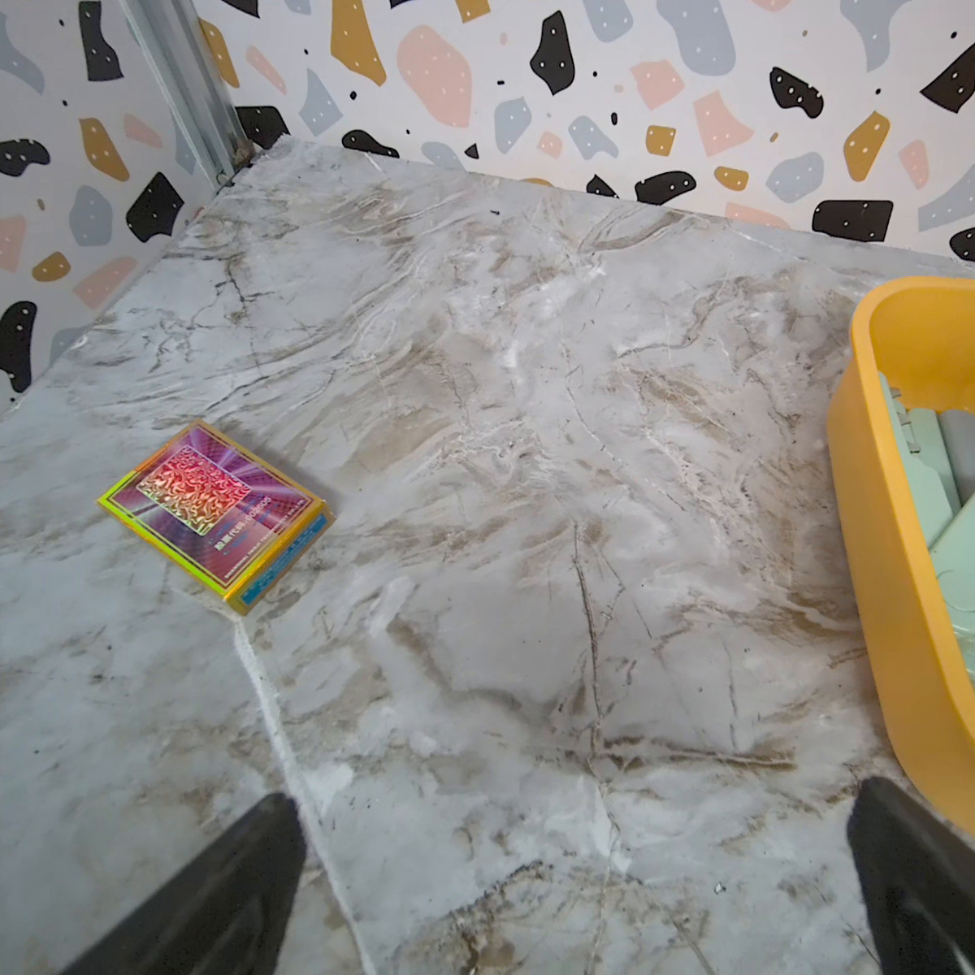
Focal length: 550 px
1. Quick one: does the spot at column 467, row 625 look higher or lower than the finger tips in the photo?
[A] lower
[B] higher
[B] higher
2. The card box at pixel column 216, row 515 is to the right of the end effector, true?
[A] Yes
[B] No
[B] No
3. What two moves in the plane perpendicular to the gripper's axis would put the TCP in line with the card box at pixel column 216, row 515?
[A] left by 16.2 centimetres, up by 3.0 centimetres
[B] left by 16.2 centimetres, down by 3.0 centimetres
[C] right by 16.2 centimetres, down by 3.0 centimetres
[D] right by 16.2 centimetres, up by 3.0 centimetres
[B] left by 16.2 centimetres, down by 3.0 centimetres
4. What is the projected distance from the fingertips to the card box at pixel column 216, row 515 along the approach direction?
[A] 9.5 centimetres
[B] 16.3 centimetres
[B] 16.3 centimetres
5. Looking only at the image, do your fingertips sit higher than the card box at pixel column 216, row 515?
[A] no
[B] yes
[A] no
